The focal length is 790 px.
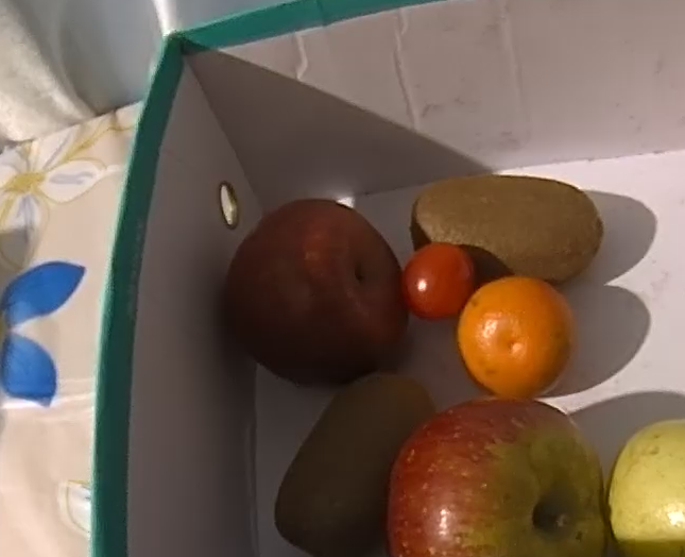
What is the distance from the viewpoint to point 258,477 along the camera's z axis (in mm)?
279

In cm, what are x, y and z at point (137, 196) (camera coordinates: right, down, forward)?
(-6.2, -2.6, 23.5)

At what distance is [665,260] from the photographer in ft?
0.970

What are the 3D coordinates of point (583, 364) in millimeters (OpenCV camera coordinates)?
(87, 29, 279)

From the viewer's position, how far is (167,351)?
0.231m

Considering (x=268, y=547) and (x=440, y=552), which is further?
(x=268, y=547)

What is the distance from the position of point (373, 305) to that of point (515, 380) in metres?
0.053

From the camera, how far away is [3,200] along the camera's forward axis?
419 mm

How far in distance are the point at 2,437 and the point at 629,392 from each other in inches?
10.38

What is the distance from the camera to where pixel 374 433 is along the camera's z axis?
9.56 inches

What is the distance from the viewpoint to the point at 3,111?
415 mm

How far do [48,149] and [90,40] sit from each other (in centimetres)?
7.1

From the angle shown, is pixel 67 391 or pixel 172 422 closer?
pixel 172 422

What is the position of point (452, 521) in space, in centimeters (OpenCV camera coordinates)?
(2.8, 6.0, 19.1)

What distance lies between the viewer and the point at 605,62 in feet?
0.949

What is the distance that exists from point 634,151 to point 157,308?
214 millimetres

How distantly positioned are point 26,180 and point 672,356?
346mm

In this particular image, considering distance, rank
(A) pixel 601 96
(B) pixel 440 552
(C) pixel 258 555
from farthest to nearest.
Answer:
(A) pixel 601 96
(C) pixel 258 555
(B) pixel 440 552

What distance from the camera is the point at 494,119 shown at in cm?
31.5

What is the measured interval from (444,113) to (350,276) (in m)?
0.091

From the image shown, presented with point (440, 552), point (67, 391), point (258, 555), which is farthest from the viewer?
point (67, 391)

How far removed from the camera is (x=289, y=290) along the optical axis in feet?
0.844

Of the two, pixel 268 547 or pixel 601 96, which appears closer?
pixel 268 547
